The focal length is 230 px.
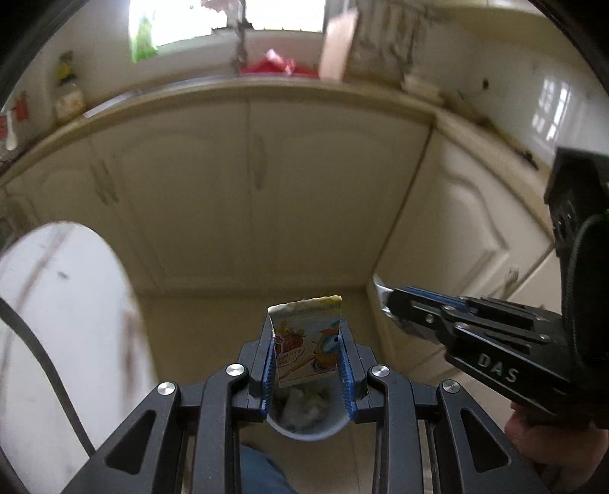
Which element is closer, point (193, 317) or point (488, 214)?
point (488, 214)

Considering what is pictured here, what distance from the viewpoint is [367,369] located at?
0.270 ft

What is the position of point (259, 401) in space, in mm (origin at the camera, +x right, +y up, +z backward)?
(-15, -46, -70)

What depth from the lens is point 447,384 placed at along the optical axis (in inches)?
2.64

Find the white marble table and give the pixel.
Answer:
[64,304]

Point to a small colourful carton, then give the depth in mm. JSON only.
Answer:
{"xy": [306, 342], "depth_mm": 102}

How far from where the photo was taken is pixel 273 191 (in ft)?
1.937

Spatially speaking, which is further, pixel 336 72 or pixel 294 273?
pixel 294 273

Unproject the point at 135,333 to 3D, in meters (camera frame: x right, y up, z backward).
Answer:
(-0.132, -0.056, -0.152)

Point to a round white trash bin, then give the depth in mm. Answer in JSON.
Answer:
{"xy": [308, 424], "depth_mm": 660}

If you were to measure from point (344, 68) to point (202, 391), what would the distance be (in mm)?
754

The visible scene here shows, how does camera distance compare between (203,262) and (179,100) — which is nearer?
(179,100)

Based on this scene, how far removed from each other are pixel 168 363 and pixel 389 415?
933 mm

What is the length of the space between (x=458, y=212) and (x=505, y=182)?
0.167 metres

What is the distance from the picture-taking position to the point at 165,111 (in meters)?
0.383

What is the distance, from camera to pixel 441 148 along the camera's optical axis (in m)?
0.507

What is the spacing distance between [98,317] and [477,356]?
28.1 cm

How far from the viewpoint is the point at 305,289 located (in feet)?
3.078

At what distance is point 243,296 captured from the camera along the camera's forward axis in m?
0.945

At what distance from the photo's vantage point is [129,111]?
0.356 m
